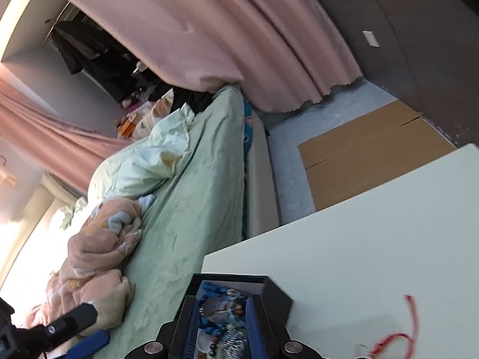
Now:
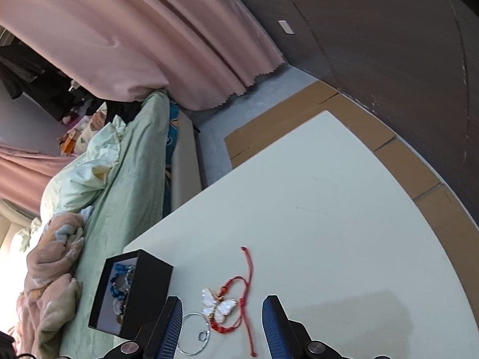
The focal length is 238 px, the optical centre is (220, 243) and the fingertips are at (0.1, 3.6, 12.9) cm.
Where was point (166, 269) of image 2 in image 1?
[287, 304]
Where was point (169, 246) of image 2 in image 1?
[281, 270]
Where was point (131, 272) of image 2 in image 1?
[238, 302]
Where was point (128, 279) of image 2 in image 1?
[233, 311]
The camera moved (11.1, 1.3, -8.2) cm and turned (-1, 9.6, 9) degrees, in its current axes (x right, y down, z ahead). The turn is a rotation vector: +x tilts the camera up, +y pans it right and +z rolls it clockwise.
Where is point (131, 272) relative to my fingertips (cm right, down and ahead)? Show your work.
Match in image 1: (238, 302)
Lens distortion: too large to triangulate
Estimated depth ≈ 31.5 cm
Right of the camera ≈ -12.5 cm
Down from the camera ≈ 4.1 cm
Offset = (right, down, depth) - fingertips = (-12.5, 4.1, 31.5) - (0.1, 3.6, 12.9) = (-12.6, 0.5, 18.6) cm
Between the fingers? no
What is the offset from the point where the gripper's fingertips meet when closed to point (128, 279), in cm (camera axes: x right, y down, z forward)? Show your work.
Match in image 1: (233, 311)
Lens distortion: too large to triangulate
Estimated depth ≈ 30.5 cm
Right of the camera ≈ -12.6 cm
Down from the camera ≈ 4.9 cm
Offset = (right, down, depth) - fingertips = (-12.6, 4.9, 30.5) - (0.1, 3.6, 12.9) = (-12.7, 1.3, 17.6) cm
Between the fingers? no
